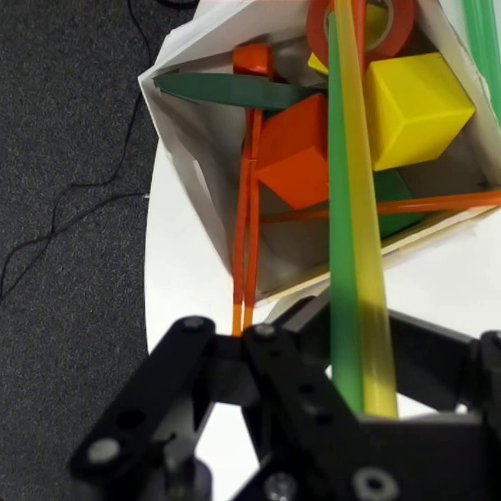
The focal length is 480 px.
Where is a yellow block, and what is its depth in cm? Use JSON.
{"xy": [419, 106], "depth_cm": 27.5}
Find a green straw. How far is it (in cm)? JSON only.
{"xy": [490, 58], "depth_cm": 33.6}
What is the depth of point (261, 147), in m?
0.327
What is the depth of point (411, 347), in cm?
14.2
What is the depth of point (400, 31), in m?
0.290
